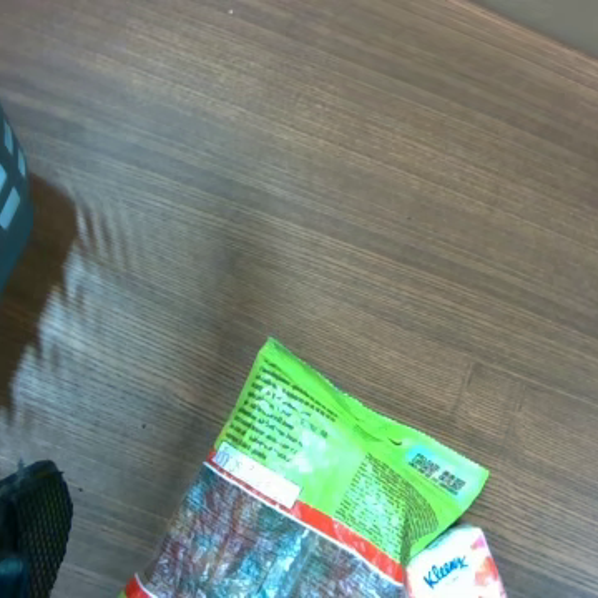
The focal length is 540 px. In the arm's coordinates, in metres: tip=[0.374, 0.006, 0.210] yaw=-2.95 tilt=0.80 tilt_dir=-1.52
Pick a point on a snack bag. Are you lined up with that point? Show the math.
Snack bag: at (329, 490)
Spot straight below the gripper: (282, 488)
Gap right in the image ≈ 0.024 m
Gap up in the image ≈ -0.001 m
Image right, in the arm's axes = (cos(yaw), sin(yaw)) = (cos(-2.95), sin(-2.95)) = (-0.982, -0.190)
Image up, in the arm's axes = (-sin(yaw), cos(yaw)) = (0.190, -0.982)
Move = gap right · image right + gap up · image up = 0.024 · (-0.982, -0.190) + (-0.001) · (0.190, -0.982) = (-0.024, -0.004) m
Goal = tip + move = (0.374, 0.006) + (-0.024, -0.004) = (0.350, 0.002) m
Distance to move = √((-0.024)² + (-0.004)²) = 0.024 m
Lined up (within 0.02 m)? 0.024 ≥ 0.02, so no
